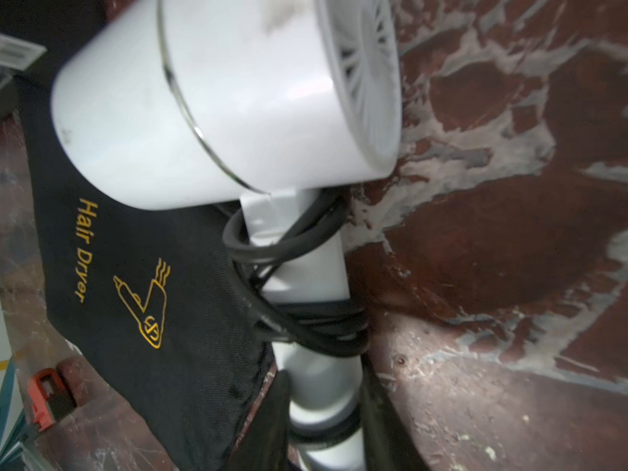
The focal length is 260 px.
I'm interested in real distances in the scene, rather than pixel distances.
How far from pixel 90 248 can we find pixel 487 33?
0.28 metres

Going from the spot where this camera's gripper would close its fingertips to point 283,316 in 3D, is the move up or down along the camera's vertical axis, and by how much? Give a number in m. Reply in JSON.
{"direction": "up", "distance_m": 0.026}

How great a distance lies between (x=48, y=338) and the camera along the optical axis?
0.34m

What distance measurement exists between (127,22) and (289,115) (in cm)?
5.8

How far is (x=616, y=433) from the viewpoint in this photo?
0.09 metres

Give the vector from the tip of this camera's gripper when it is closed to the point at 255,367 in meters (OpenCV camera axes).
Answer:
(-0.036, 0.019, 0.054)

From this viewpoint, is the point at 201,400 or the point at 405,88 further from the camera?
the point at 201,400

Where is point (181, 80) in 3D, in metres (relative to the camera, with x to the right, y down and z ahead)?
(-0.032, -0.035, 0.065)

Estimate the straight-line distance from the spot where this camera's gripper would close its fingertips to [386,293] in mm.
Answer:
43

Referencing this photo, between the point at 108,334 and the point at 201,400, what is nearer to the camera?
the point at 201,400

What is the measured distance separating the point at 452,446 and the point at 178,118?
0.510ft

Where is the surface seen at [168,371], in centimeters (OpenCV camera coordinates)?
(-10.9, 9.6, 20.6)

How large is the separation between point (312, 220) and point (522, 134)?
0.246 feet

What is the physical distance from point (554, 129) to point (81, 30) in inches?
9.80

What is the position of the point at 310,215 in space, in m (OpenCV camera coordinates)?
(-0.001, -0.006, 0.079)

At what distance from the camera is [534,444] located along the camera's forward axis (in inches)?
3.88

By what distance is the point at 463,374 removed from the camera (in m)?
0.11

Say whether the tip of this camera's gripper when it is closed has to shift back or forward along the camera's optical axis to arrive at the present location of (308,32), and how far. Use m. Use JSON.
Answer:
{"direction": "back", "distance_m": 0.045}

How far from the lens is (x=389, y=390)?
0.408ft

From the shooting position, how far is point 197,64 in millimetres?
62

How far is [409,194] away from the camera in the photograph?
10.5cm

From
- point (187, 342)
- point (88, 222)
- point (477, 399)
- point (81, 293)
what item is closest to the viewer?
point (477, 399)

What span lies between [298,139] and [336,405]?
79 millimetres

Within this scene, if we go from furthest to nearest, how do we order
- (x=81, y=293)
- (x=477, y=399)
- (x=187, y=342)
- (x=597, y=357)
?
(x=81, y=293), (x=187, y=342), (x=477, y=399), (x=597, y=357)

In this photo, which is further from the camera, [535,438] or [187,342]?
[187,342]

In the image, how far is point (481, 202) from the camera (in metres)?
0.09

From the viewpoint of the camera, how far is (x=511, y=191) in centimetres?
8.9
